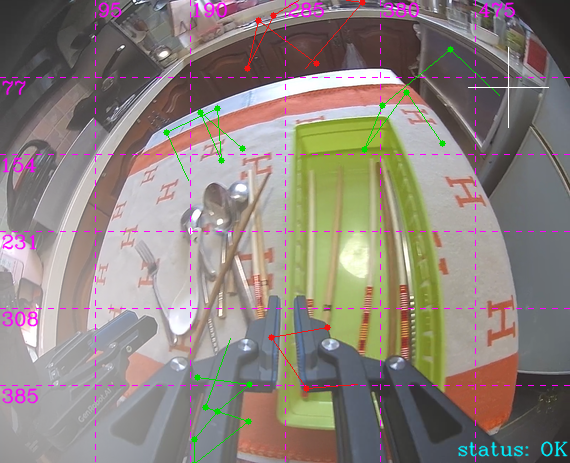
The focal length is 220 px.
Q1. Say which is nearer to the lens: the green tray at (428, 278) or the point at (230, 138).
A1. green tray at (428, 278)

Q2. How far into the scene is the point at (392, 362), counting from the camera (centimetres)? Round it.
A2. 7

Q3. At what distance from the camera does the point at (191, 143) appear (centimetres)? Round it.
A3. 38

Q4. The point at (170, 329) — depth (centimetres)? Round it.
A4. 23

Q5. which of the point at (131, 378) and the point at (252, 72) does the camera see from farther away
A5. point at (252, 72)

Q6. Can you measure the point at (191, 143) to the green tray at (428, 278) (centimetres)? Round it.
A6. 45

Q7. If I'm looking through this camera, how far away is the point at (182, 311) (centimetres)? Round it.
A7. 22

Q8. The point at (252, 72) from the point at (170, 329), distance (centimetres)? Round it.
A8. 106

